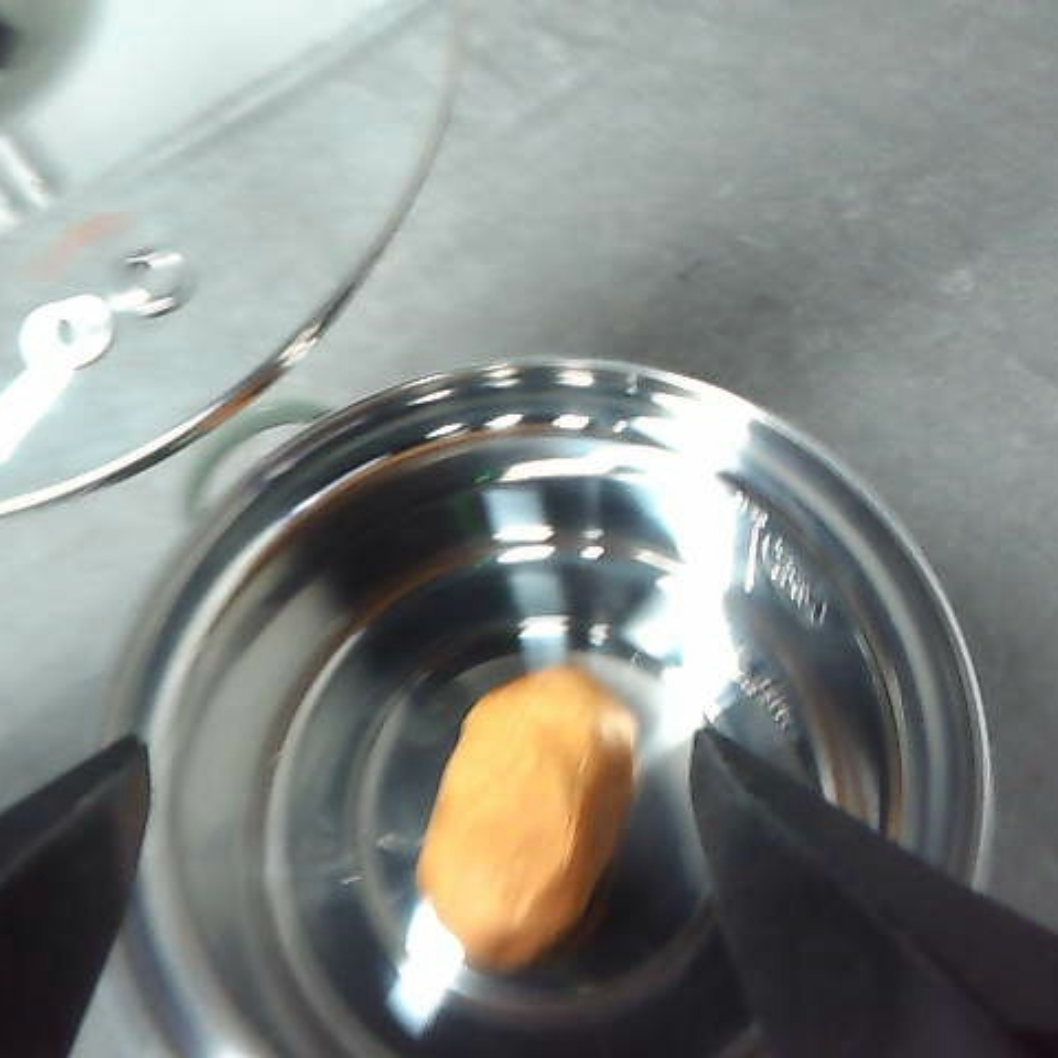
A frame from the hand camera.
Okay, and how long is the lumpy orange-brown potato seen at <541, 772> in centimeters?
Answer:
9 cm
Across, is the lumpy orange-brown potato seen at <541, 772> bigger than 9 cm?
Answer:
no
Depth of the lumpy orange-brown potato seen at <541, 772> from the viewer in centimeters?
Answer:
29 cm
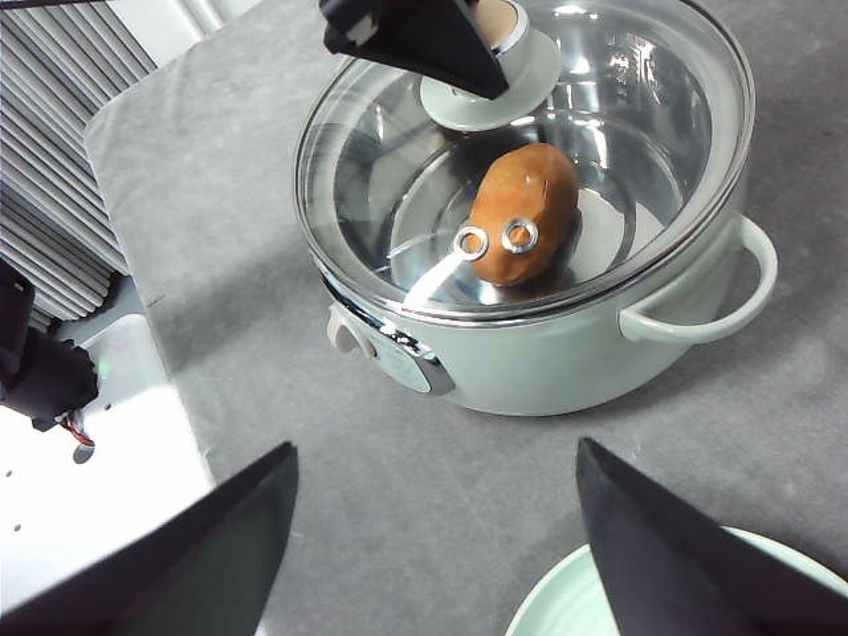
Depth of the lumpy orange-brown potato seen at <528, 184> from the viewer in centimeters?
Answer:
34 cm
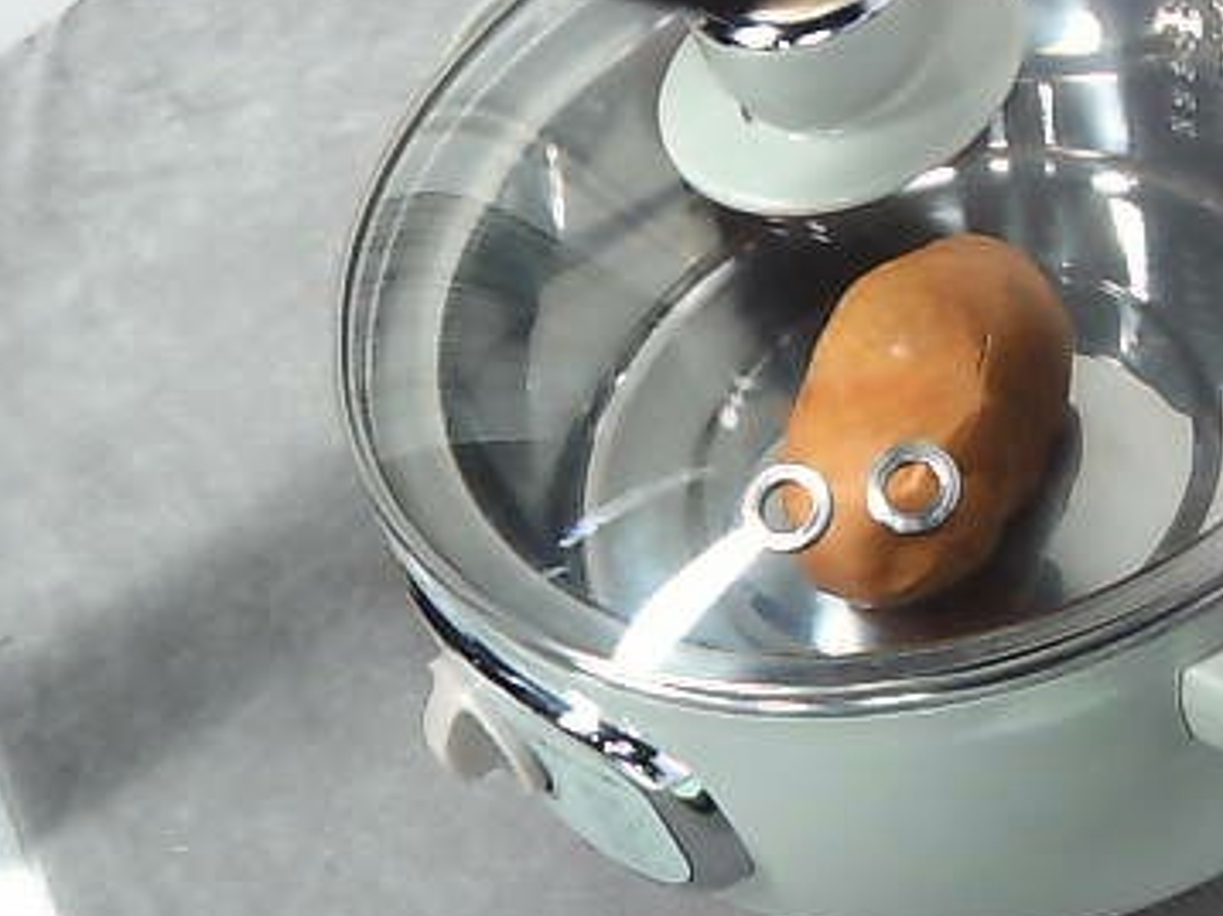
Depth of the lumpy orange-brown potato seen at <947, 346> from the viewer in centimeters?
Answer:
34 cm
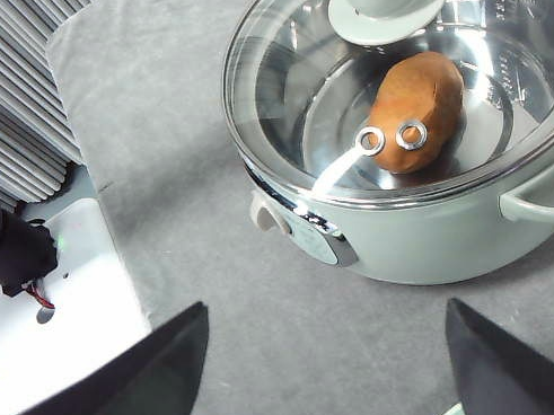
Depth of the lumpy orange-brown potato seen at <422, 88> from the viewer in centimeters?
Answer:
34 cm
